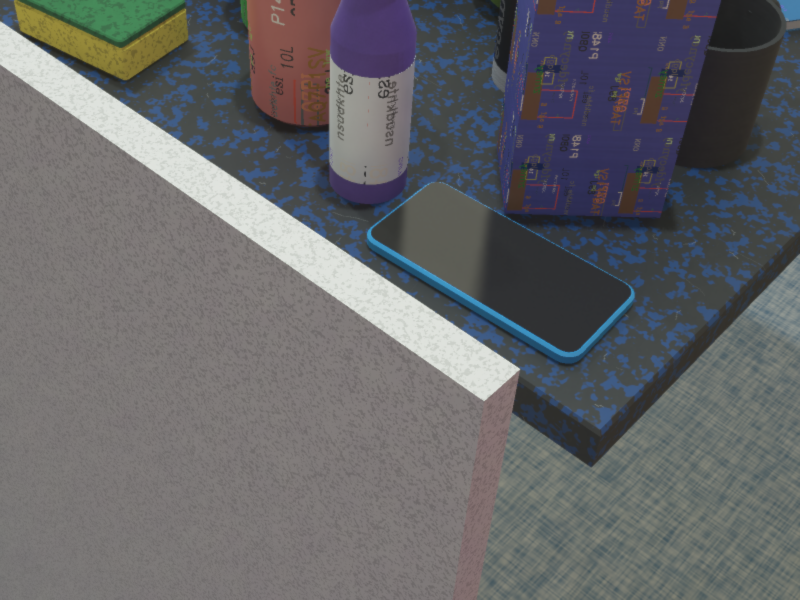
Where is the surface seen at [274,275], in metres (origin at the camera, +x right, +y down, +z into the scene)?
(-0.048, -0.009, 0.446)

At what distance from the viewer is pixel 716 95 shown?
68.6 cm

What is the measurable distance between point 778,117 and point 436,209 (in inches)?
10.12

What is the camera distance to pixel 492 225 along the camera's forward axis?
0.666 metres

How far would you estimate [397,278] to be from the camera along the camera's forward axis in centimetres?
64.4

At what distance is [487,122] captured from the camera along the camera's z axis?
0.747 meters

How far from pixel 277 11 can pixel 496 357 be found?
341 millimetres

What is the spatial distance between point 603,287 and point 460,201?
0.334 ft

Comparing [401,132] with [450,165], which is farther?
[450,165]

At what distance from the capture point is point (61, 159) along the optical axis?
1.715ft

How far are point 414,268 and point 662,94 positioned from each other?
0.164 m

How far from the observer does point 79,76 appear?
0.511m

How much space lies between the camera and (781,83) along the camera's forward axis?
2.607 ft

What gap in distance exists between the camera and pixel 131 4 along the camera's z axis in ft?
2.511

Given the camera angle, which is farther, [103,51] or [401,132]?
[103,51]

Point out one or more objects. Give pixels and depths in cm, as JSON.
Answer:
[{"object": "phone", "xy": [502, 271], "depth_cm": 64.0}]

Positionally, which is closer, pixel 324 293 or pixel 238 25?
pixel 324 293

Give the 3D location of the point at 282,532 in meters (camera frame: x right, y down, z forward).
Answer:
(-0.058, 0.116, 0.576)
